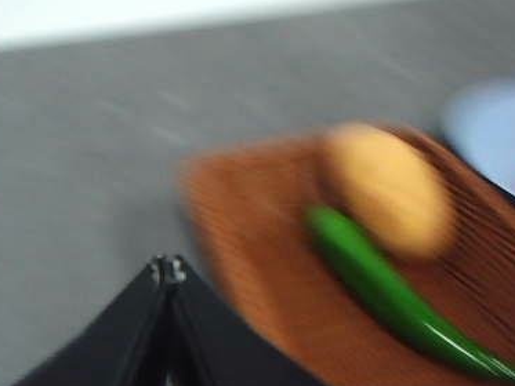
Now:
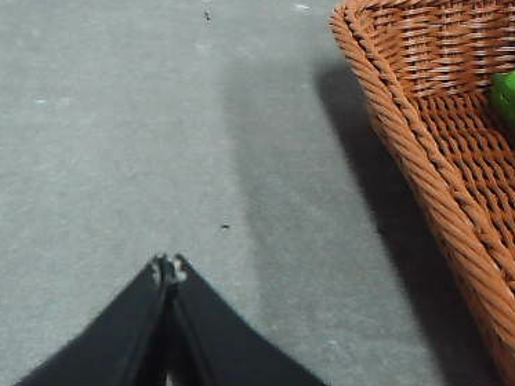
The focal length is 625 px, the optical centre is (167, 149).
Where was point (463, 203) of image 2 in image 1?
hidden
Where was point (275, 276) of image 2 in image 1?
out of view
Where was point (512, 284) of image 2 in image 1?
out of view
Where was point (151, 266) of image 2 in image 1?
on the gripper
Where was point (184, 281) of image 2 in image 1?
on the gripper
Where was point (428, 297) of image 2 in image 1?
out of view
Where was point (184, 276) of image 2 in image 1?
on the gripper
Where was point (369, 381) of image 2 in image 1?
out of view
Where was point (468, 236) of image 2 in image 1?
hidden
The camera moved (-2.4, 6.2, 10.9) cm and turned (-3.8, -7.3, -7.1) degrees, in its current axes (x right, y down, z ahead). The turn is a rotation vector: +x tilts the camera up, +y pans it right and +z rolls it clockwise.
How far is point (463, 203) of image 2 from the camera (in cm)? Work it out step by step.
Match in image 1: hidden, so can't triangulate
Depth ≈ 21.8 cm
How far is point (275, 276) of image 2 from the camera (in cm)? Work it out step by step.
Match in image 1: out of view, so can't triangulate
Depth ≈ 27.7 cm
